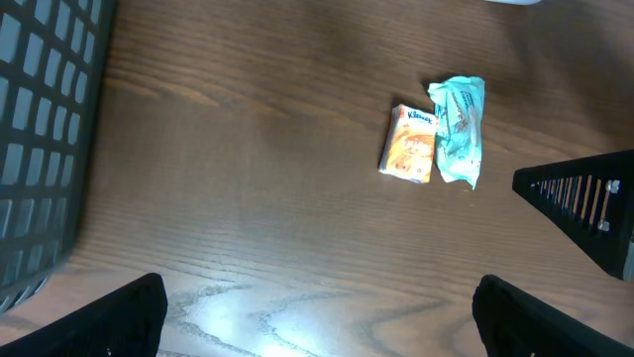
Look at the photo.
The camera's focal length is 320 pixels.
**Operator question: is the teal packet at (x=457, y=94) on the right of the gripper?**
Yes.

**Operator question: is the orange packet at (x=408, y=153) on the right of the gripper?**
Yes.

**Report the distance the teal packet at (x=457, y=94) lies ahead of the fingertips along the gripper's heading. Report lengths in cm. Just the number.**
27.2

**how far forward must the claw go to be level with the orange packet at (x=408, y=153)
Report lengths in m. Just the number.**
0.241

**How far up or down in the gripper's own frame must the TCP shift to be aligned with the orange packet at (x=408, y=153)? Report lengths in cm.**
down: 5.1

